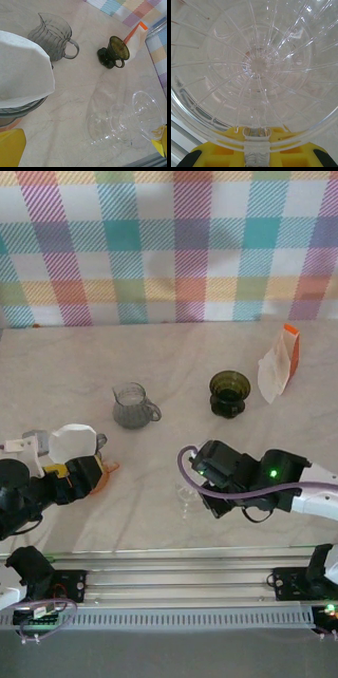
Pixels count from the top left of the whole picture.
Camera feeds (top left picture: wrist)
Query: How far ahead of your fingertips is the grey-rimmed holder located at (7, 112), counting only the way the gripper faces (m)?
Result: 0.050 m from the fingertips.
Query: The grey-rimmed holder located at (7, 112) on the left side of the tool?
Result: Yes
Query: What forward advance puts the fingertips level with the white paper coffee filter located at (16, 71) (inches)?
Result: The white paper coffee filter located at (16, 71): 4.3 in.
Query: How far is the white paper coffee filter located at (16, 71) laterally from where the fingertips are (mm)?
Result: Approximately 107 mm left.
